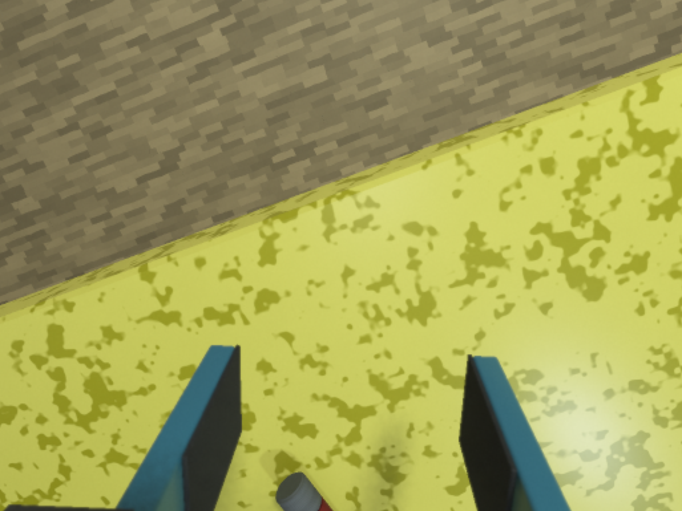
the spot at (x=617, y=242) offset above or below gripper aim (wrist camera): 0.6 inches up
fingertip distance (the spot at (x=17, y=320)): 5.5 inches
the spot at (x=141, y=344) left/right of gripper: left
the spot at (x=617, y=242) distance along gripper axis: 2.5 inches
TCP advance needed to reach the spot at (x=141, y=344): 2.6 inches
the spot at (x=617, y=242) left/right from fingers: 3.5 inches to the right
